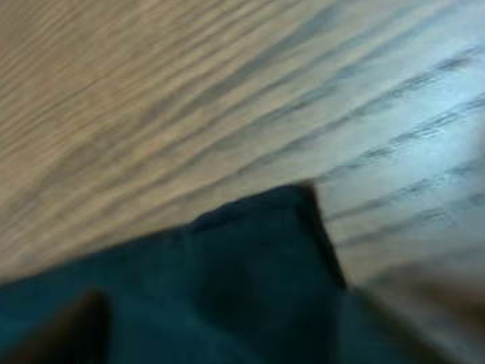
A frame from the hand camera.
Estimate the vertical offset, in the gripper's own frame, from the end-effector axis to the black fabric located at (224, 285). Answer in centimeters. 2.1 centimeters down.
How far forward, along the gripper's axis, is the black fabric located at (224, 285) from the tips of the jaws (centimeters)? 3.1 centimeters.
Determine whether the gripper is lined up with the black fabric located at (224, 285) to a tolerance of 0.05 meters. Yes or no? Yes.
